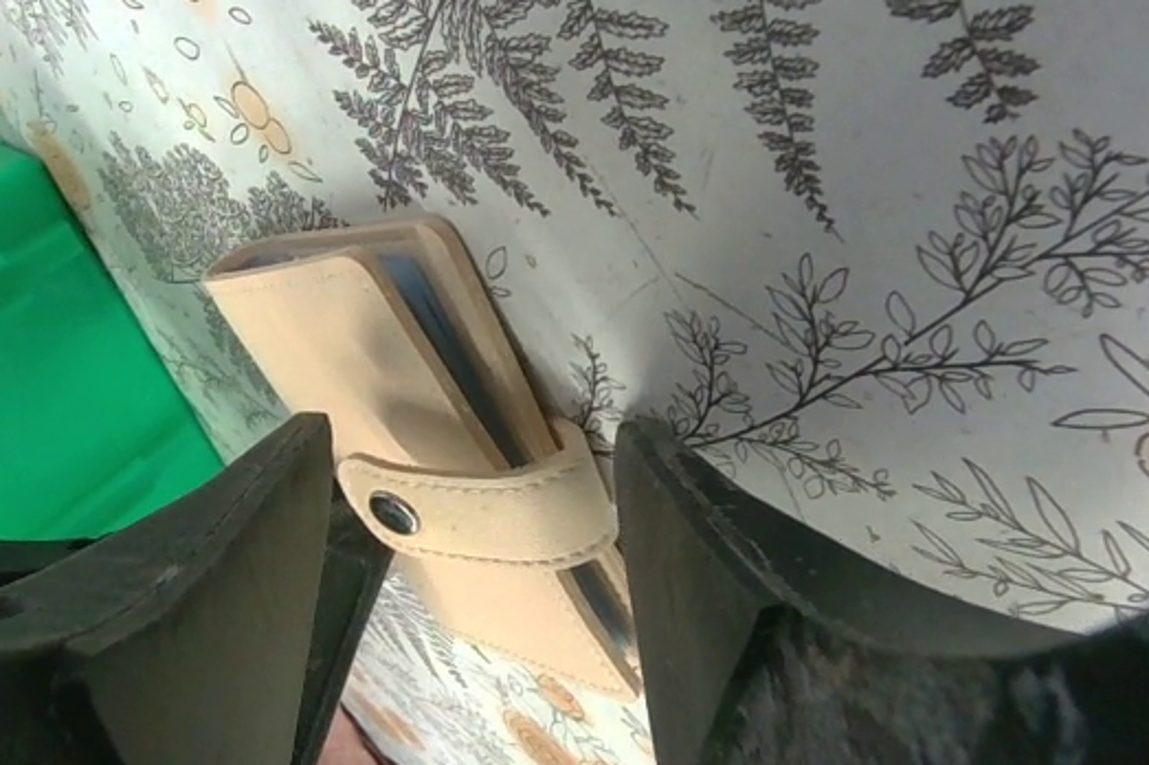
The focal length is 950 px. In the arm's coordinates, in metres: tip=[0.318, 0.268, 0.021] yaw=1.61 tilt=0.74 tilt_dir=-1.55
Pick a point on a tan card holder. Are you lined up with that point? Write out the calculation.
Tan card holder: pixel (357, 306)
Going straight down, the gripper lands at: (523, 394)
Error right in the image ≈ -0.028 m
Error up in the image ≈ 0.009 m
Image right, in the arm's axes = (cos(yaw), sin(yaw)) = (cos(1.61), sin(1.61)) = (-0.039, 0.999)
Image up, in the arm's axes = (-sin(yaw), cos(yaw)) = (-0.999, -0.039)
Move = error right * image right + error up * image up = -0.028 * (-0.039, 0.999) + 0.009 * (-0.999, -0.039) = (-0.008, -0.028) m
Target = tip + move = (0.318, 0.268) + (-0.008, -0.028) = (0.310, 0.240) m
Length of the move = sqrt((-0.008)^2 + (-0.028)^2) = 0.029 m
Lined up (within 0.02 m)? 0.029 >= 0.02, so no
